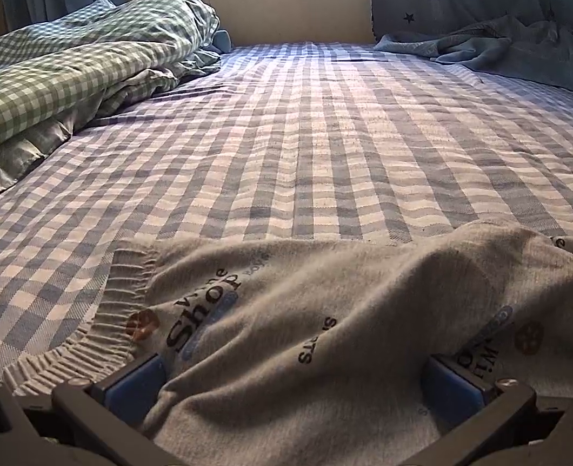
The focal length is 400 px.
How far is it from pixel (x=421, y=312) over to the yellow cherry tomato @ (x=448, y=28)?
Not found
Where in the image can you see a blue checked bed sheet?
(x=317, y=147)
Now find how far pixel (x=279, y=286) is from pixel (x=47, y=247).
Approximately 19.4cm
